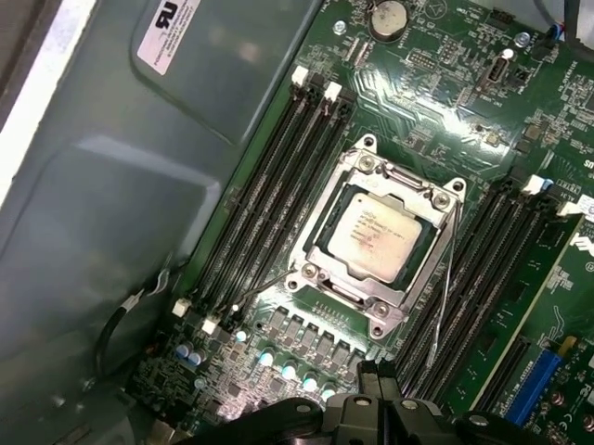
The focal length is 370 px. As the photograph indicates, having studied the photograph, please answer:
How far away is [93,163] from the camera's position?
115 millimetres

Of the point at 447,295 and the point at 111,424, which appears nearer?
the point at 111,424

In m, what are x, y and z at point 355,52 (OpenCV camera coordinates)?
(0.035, -0.103, 0.213)

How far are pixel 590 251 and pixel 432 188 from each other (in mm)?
92

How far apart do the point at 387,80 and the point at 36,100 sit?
0.18 m

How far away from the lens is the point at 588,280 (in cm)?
19.9

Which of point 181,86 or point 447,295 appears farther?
point 447,295

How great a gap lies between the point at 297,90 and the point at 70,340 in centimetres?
16.6

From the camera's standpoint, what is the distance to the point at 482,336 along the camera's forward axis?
198 mm

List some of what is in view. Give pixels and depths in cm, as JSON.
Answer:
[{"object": "thin locking lever", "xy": [447, 279], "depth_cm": 20.5}, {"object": "motherboard", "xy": [436, 83], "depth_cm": 20.7}, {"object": "cpu cover", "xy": [408, 182], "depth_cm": 20.4}]

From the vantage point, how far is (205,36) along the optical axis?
0.13m

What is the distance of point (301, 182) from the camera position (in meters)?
0.22

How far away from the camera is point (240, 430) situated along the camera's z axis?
3.40 inches

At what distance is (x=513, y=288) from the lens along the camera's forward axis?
190 mm

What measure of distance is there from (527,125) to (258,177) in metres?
0.15

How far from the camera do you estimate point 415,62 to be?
0.684ft

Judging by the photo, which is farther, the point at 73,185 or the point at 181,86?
the point at 181,86

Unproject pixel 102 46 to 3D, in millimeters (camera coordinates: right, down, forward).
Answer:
(-50, -47, 94)
